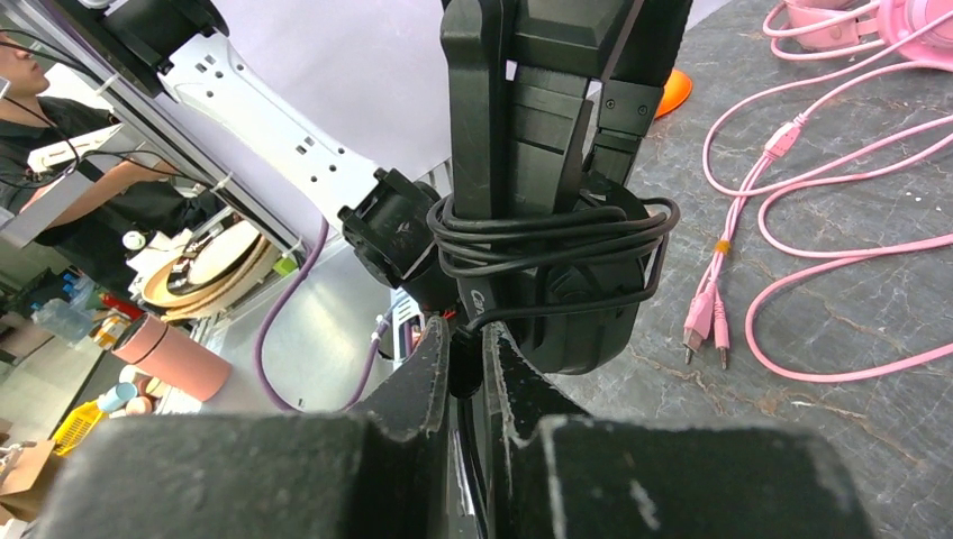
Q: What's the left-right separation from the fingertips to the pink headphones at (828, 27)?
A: Right: 11.2 in.
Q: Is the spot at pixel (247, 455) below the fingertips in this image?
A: Yes.
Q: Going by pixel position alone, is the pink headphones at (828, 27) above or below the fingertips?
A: Above.
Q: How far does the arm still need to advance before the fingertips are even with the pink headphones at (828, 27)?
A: Approximately 12.3 in.
